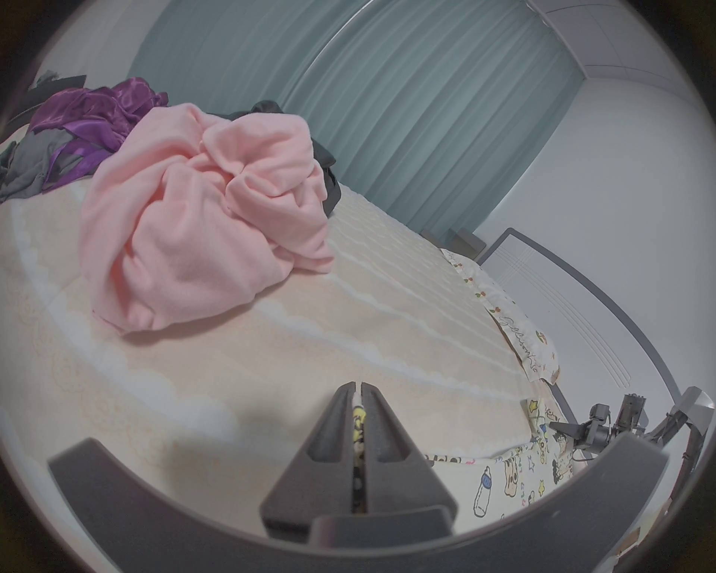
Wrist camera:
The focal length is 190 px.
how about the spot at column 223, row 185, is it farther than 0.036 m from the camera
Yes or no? yes
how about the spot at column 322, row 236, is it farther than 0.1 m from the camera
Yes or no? yes
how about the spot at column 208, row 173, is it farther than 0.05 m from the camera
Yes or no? yes
